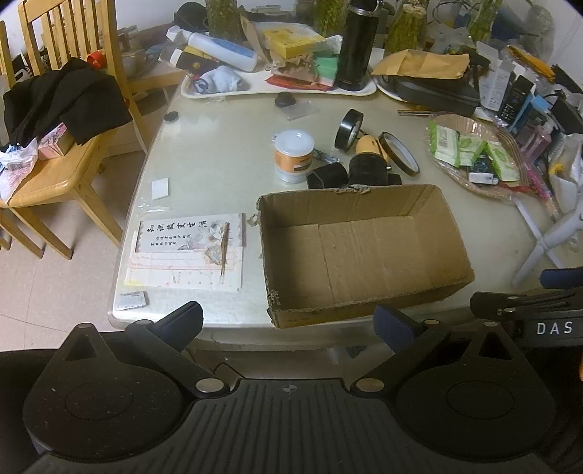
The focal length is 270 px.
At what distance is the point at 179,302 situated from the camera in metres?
0.310

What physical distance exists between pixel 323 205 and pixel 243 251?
0.383 feet

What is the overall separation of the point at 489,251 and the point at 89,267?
1119mm

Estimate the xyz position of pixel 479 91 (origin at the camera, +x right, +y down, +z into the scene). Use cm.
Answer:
(52.5, -42.0, 52.0)

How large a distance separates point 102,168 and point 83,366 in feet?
4.104

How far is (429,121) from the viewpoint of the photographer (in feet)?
1.496

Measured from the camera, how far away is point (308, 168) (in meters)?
0.378

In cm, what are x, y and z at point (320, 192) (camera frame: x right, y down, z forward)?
(3.5, -5.7, 30.1)

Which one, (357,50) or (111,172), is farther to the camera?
(111,172)

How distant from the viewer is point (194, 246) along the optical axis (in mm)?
344

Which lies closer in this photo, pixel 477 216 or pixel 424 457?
pixel 424 457

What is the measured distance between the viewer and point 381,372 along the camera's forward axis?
0.215 feet

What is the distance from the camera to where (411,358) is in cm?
7.0

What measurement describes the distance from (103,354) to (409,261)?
1.161ft

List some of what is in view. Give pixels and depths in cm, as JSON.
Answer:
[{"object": "desk", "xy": [204, 146], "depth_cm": 42.9}]

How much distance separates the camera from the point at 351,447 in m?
0.040

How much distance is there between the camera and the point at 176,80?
731 mm

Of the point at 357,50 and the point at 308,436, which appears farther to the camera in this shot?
the point at 357,50
